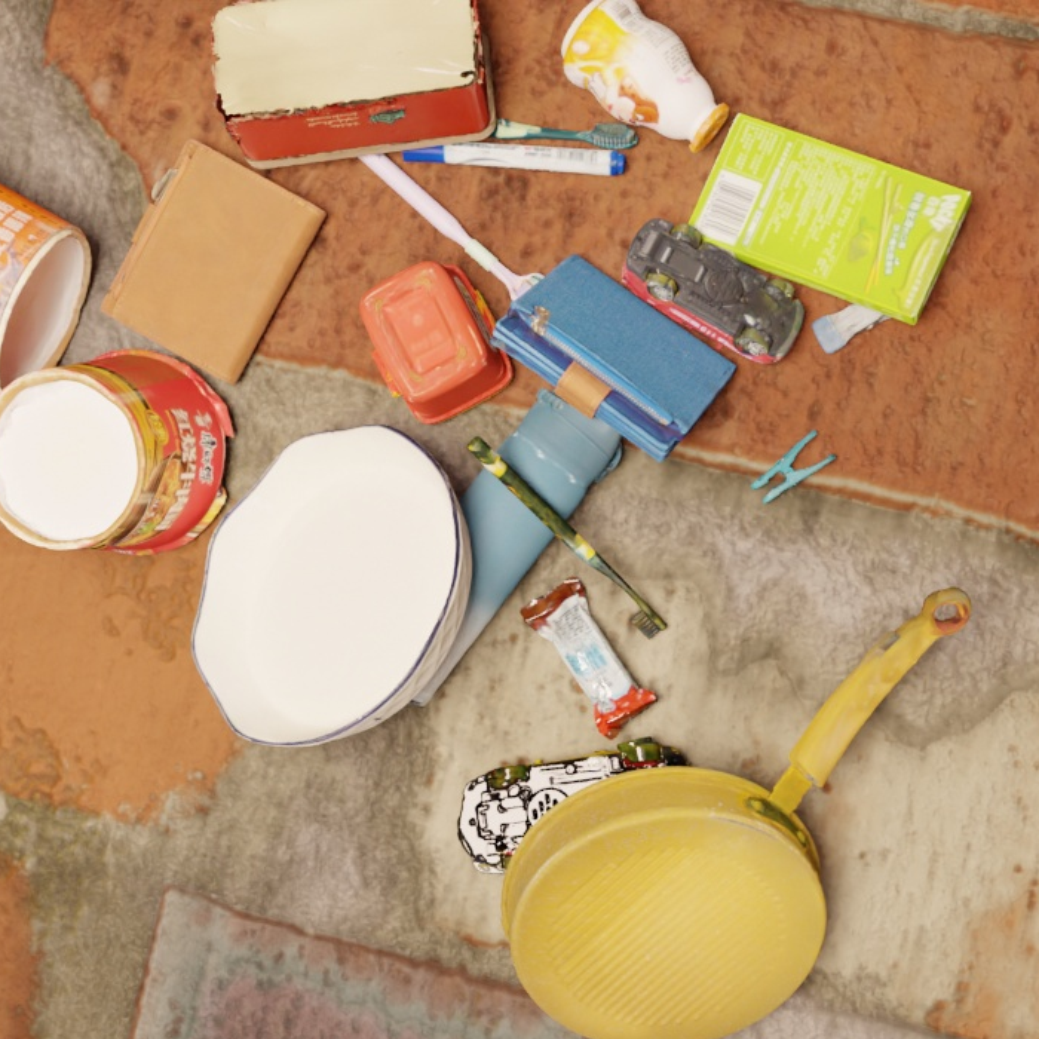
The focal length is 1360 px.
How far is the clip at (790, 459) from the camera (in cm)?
87.3
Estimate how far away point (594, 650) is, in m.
0.862
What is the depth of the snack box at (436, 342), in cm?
86.0
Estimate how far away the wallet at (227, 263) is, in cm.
89.9
